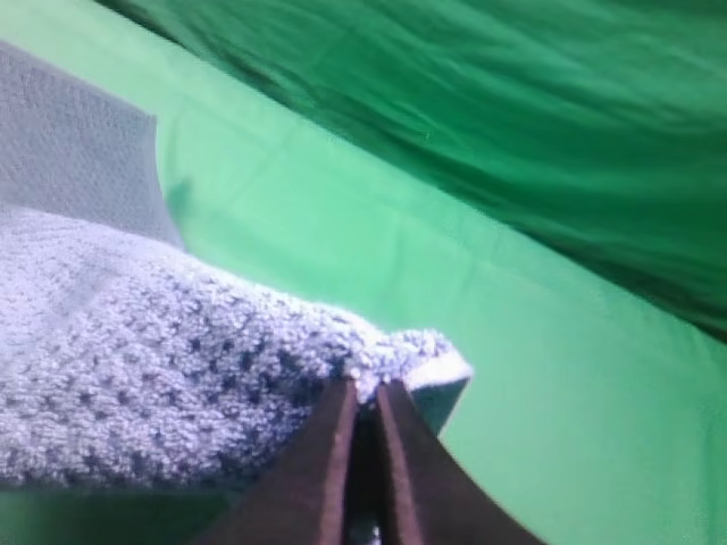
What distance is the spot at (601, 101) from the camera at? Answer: Approx. 16.9 in
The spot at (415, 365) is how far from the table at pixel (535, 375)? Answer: Approx. 15.1 in
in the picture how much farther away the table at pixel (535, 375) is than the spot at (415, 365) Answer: Approx. 13.9 in
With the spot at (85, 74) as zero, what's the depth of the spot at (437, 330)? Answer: Approx. -3.6 in
